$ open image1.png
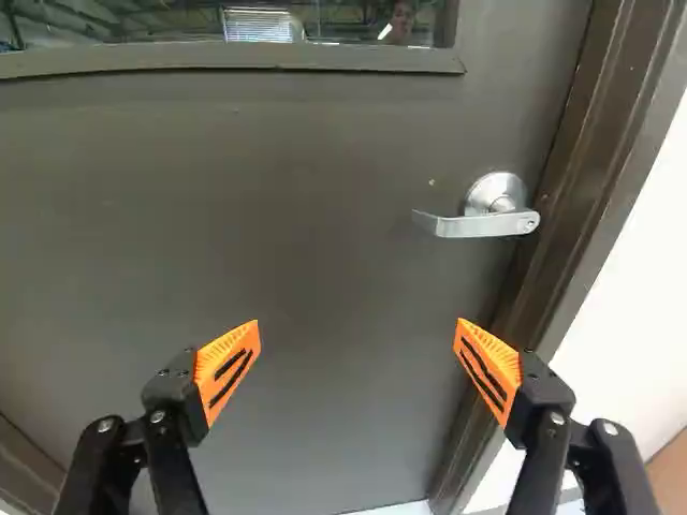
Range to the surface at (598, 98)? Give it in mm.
about 264mm
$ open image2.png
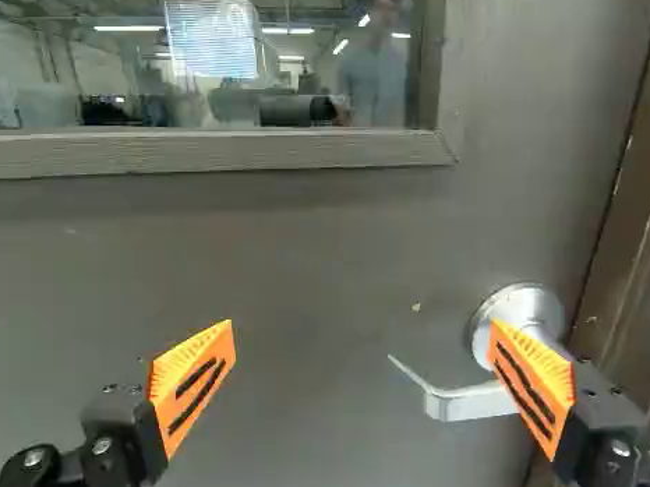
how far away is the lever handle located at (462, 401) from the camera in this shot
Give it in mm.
about 198mm
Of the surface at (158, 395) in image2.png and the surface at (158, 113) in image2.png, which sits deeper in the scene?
the surface at (158, 113) in image2.png
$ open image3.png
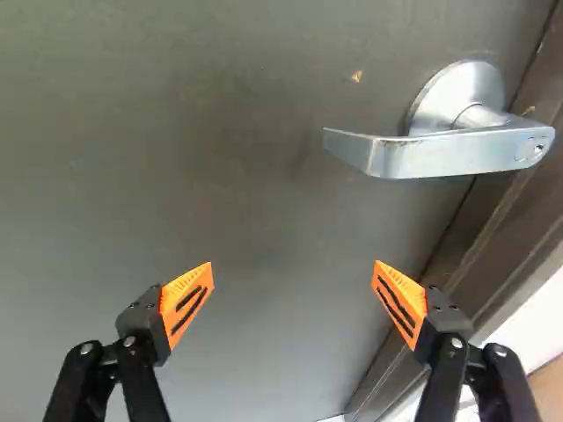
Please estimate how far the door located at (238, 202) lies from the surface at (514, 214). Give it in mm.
about 262mm
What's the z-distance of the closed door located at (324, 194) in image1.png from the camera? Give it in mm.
about 315mm
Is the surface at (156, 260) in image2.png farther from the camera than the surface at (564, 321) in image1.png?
no
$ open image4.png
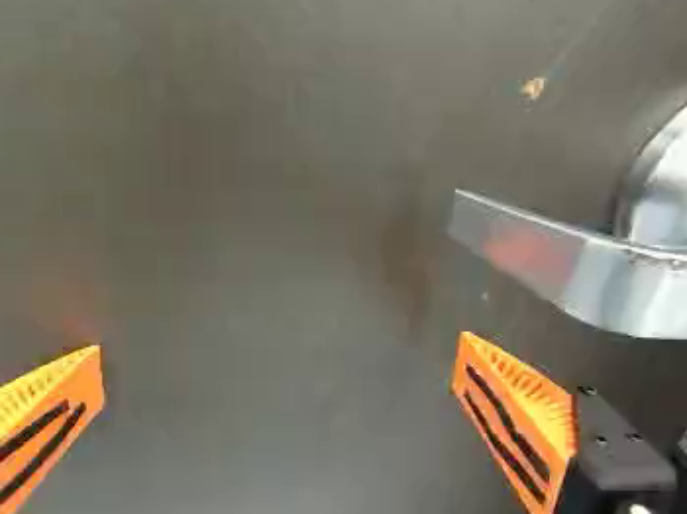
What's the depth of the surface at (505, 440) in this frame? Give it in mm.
about 158mm
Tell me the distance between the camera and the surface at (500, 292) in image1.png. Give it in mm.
about 437mm
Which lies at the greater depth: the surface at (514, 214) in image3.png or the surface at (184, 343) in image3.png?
the surface at (184, 343) in image3.png
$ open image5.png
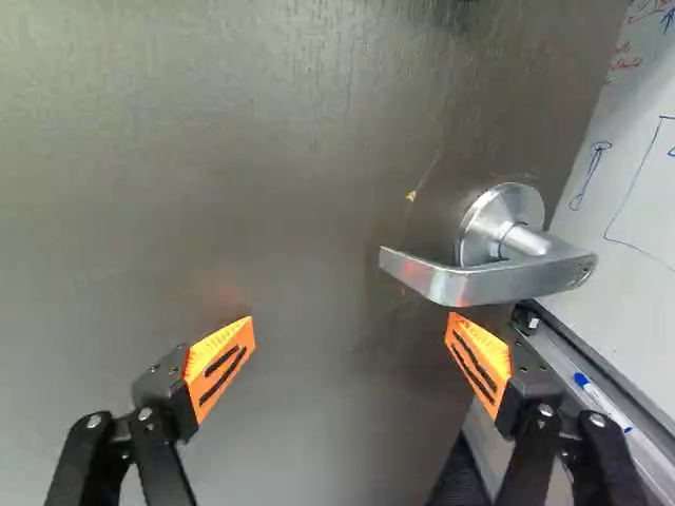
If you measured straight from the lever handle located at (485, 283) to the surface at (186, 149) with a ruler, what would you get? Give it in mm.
about 176mm
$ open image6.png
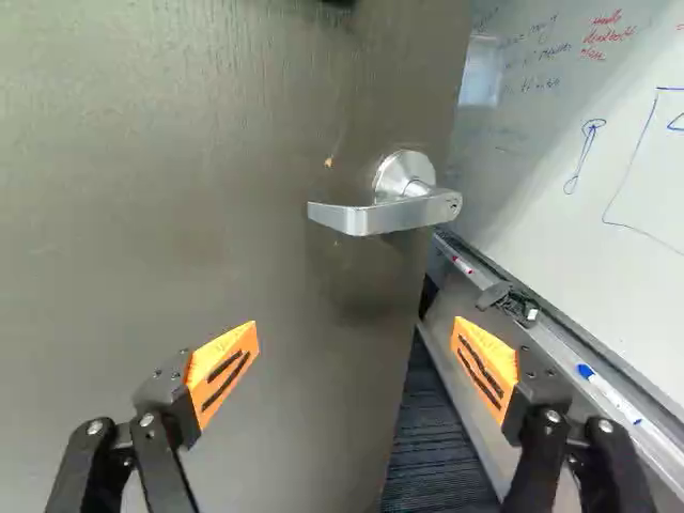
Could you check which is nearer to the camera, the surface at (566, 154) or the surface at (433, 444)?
the surface at (566, 154)
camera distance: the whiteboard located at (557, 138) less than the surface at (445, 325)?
yes
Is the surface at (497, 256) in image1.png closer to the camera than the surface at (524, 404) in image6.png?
no
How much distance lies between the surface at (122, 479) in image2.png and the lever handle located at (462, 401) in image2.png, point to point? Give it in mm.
about 178mm
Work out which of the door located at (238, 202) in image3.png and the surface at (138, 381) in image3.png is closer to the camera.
the surface at (138, 381) in image3.png
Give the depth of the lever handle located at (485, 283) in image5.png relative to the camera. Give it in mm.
about 143mm
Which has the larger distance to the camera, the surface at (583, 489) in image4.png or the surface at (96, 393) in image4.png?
the surface at (96, 393) in image4.png
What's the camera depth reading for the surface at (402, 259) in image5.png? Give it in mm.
about 160mm
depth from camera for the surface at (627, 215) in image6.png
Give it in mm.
about 448mm
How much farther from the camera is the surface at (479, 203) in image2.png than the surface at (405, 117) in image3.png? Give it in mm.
51mm
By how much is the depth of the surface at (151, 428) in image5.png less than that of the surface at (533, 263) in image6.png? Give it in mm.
560mm
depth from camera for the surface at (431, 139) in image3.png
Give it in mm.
about 110mm
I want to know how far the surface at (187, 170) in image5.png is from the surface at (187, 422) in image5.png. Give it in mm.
about 123mm
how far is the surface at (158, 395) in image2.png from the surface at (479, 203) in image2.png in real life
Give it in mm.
about 210mm
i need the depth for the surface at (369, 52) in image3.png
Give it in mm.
about 141mm
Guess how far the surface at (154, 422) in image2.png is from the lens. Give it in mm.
about 122mm
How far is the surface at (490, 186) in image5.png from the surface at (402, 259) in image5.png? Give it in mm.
about 104mm
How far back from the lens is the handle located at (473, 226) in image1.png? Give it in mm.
about 287mm
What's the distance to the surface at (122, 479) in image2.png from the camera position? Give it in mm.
about 99mm
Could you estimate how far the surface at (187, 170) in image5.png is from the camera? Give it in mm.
about 132mm
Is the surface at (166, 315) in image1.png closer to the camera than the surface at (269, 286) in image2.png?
no
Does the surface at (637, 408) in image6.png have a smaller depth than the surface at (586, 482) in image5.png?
no
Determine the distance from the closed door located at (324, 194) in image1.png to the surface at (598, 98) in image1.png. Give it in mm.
about 315mm
